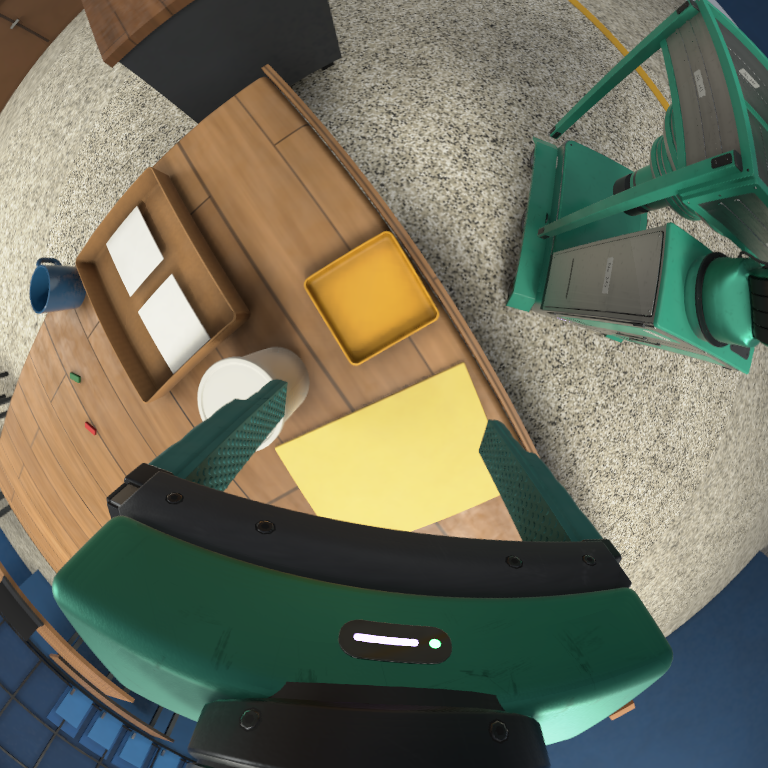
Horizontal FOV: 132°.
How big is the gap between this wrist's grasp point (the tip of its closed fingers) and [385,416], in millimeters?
246

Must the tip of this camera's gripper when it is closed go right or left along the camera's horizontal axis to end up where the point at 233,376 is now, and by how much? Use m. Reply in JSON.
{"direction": "left", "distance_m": 0.157}

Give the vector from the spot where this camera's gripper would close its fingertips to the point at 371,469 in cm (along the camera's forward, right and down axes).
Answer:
(26.4, -1.9, 10.3)

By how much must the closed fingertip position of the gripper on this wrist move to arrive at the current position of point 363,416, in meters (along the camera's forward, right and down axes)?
(0.246, -0.029, 0.023)

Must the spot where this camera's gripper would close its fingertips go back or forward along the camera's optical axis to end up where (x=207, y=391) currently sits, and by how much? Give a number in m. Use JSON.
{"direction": "forward", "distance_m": 0.117}

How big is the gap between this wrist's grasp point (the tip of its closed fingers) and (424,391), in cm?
24.1

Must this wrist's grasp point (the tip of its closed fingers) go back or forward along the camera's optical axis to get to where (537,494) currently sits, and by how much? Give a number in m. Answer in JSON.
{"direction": "back", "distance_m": 0.082}

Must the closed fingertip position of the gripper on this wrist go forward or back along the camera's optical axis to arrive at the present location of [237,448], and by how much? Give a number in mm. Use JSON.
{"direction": "back", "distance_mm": 75}

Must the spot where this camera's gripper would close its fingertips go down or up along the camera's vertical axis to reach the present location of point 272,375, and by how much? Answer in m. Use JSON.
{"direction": "up", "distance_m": 0.030}

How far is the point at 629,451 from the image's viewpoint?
1311mm

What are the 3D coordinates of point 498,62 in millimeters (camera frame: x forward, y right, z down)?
(918, 510, -1431)

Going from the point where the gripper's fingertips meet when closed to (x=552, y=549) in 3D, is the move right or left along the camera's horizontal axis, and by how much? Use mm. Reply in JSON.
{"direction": "right", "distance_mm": 43}

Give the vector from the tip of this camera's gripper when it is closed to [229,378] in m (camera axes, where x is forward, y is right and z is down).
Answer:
(0.113, -0.162, -0.027)

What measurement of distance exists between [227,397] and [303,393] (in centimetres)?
11.5

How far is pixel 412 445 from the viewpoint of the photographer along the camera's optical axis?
18.14 inches

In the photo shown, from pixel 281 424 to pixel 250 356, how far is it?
88mm

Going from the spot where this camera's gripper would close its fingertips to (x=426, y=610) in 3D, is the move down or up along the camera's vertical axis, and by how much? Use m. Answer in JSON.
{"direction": "down", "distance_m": 0.020}

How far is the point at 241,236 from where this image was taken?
40.5 centimetres

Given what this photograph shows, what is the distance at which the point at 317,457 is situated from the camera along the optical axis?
1.542 feet

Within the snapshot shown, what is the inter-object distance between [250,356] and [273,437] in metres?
0.095
